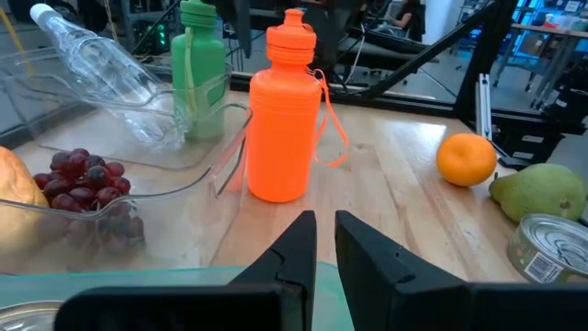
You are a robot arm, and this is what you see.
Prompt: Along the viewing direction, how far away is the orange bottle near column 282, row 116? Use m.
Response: 0.280

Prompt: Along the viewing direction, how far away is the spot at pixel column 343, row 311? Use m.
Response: 0.229

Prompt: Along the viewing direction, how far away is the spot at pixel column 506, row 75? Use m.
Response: 4.421

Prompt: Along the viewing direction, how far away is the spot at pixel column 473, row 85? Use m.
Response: 0.635

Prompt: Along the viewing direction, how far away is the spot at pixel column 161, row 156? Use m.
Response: 0.399

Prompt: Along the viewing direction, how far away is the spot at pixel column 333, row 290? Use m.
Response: 0.245

